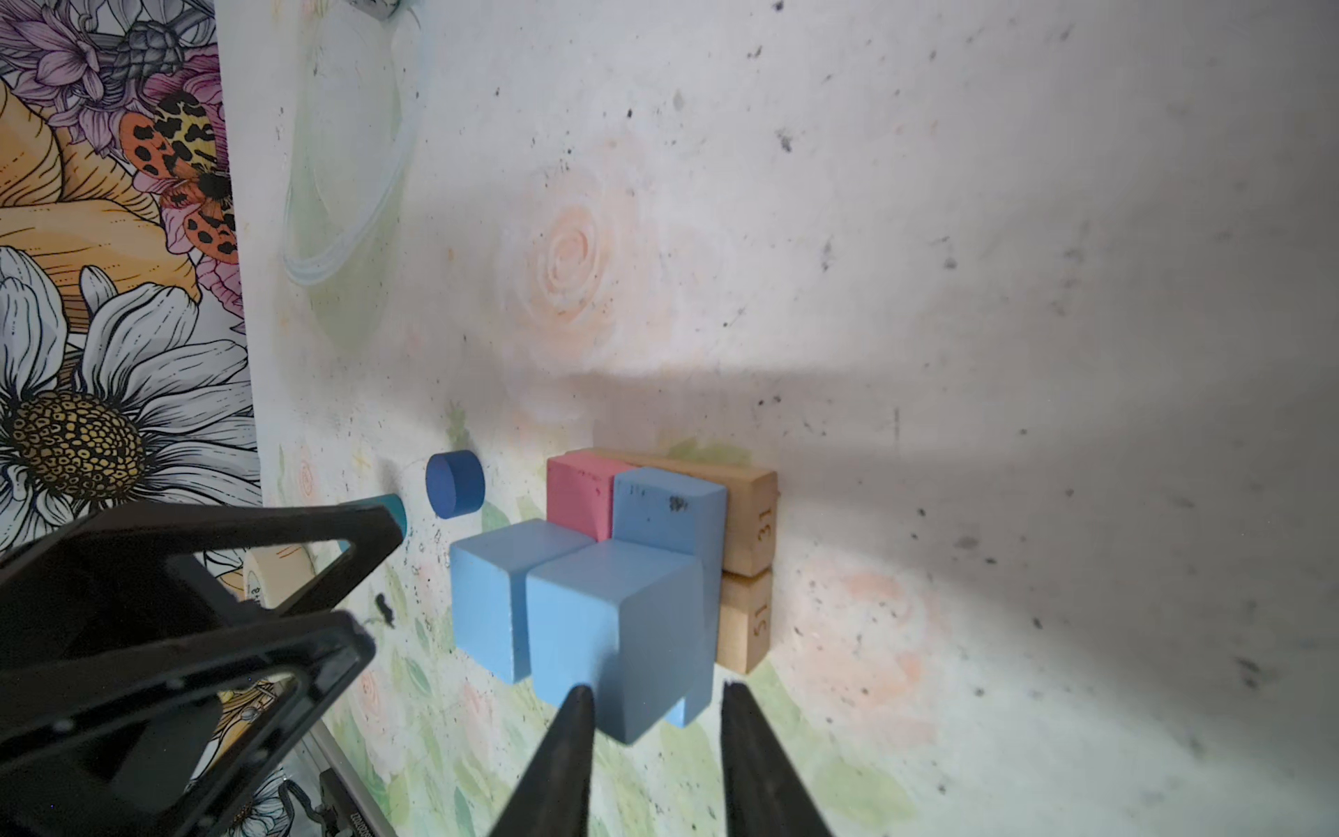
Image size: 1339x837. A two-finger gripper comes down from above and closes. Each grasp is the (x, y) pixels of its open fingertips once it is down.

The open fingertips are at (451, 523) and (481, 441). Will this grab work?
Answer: Yes

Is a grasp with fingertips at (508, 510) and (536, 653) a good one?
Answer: No

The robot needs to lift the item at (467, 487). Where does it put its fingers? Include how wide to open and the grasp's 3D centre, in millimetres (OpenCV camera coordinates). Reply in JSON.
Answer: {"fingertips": [[455, 428], [471, 536]], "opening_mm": 51, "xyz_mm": [-96, 18, 235]}

